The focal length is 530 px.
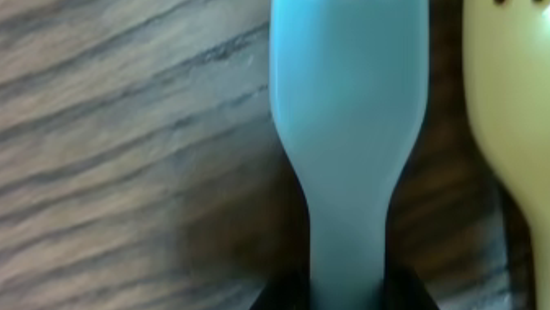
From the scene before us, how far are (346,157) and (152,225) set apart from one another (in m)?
0.041

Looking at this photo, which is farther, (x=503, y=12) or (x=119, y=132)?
(x=119, y=132)

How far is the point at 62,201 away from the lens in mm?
105

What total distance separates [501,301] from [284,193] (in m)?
0.045

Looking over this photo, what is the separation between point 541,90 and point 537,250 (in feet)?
0.090

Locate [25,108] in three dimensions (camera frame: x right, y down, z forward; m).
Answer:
(-0.044, -0.009, 0.100)

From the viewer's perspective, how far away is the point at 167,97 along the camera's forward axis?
0.096 m

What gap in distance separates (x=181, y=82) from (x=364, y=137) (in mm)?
34

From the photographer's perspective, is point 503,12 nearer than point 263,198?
Yes

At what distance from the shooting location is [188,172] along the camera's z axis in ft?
0.326

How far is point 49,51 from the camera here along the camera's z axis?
0.316ft

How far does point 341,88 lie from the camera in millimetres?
83

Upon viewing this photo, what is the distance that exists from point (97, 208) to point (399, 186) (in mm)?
56

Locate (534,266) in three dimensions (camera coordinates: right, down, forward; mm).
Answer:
(44, 19, 88)

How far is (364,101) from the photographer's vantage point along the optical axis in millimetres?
83

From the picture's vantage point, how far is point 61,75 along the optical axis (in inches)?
3.83

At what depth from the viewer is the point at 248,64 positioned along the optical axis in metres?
0.091

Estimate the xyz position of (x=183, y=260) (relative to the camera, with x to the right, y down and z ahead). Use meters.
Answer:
(-0.017, 0.019, 0.105)

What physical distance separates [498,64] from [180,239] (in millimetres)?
65

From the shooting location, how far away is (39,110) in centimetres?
10.0
